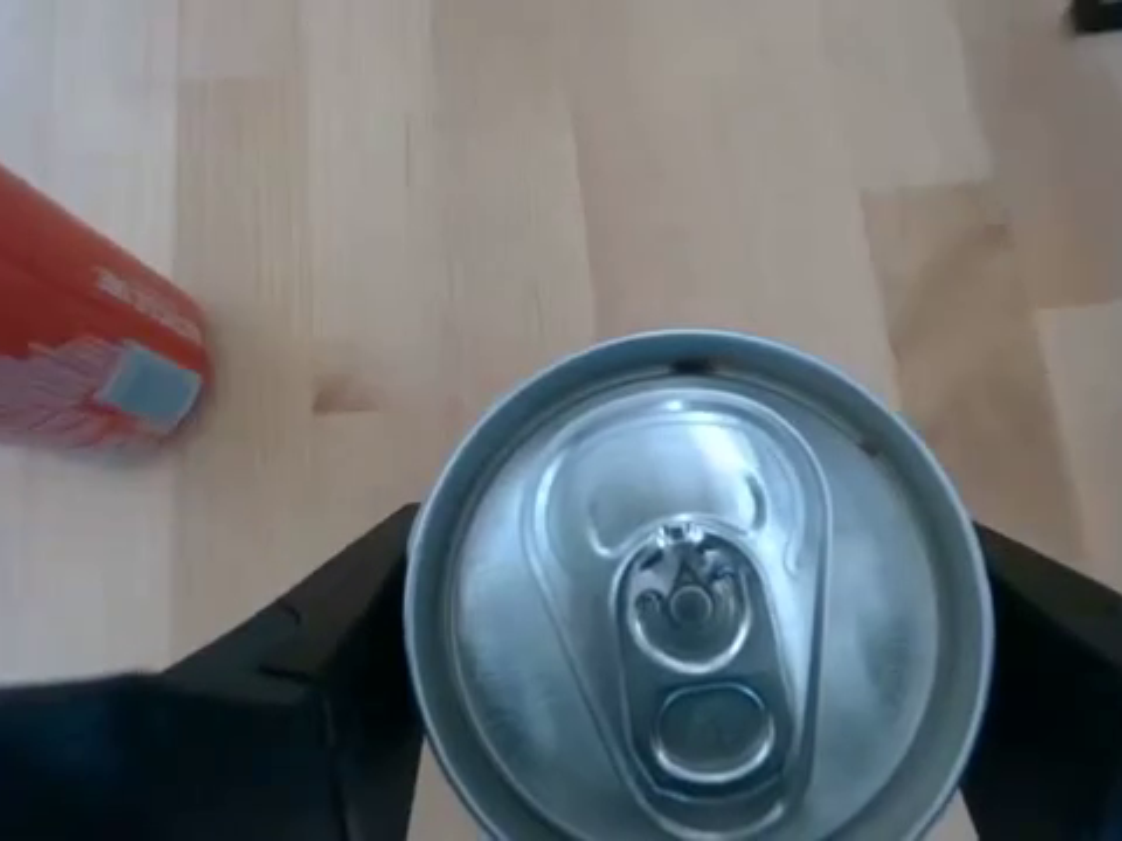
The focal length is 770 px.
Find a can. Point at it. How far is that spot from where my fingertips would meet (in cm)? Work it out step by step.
Where the fingertips would meet: pixel (662, 556), depth ≈ 10.9 cm
Can: pixel (700, 615), depth ≈ 8.4 cm
Forward = object depth - fingertip depth = 8.4 - 10.9 = -2.5 cm
Right of the fingertips ≈ 0.2 cm
Down from the fingertips ≈ 0.2 cm
Total distance = √(forward² + right² + down²) = √((-2.5)² + 0.2² + 0.2²) = 2.5 cm
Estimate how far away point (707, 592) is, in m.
0.085
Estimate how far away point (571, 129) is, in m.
0.265
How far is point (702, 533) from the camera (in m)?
0.086
